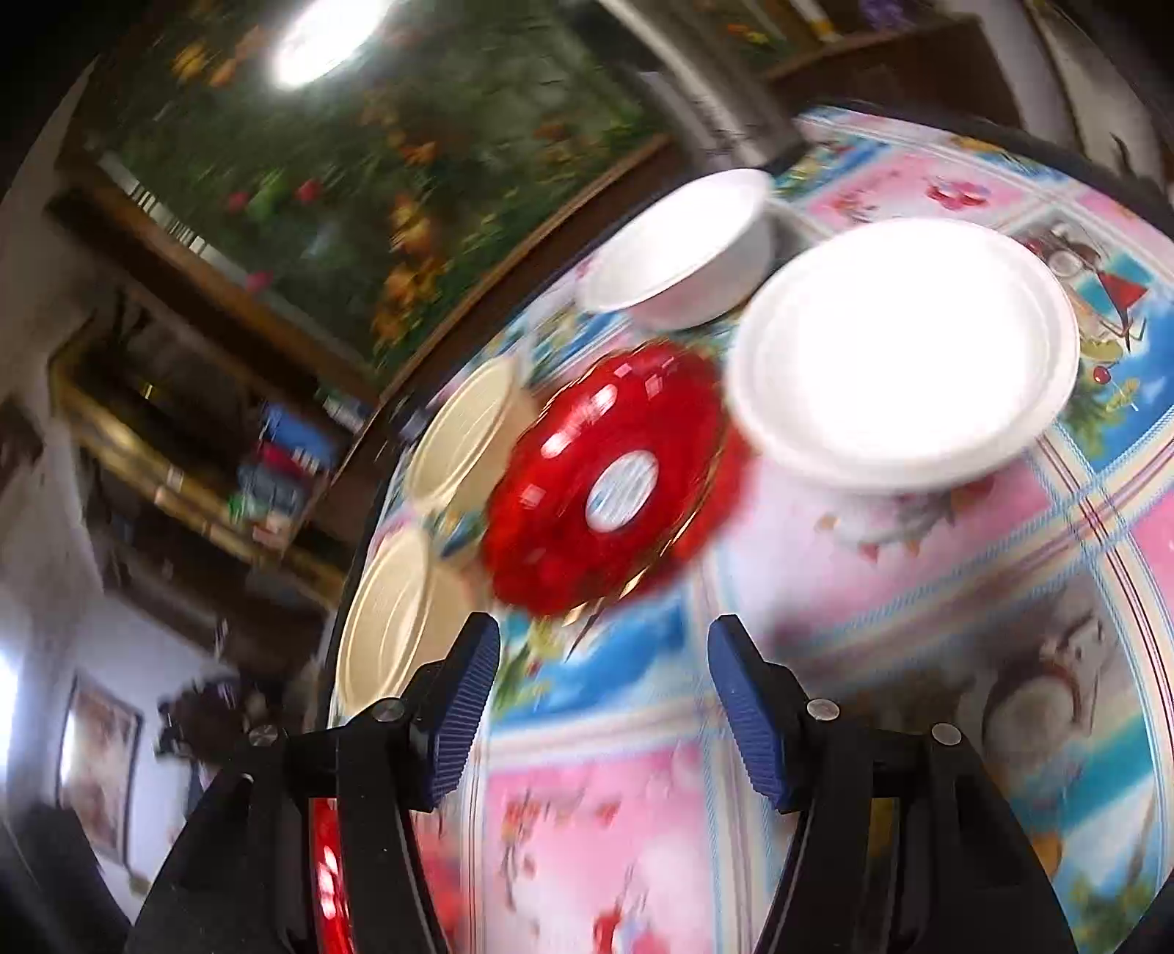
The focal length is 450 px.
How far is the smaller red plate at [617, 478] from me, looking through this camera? 9.6 in
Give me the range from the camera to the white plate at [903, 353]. 6.0 in
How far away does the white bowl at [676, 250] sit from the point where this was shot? 11.9 in
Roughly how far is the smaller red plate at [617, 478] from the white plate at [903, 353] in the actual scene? 6.2 in
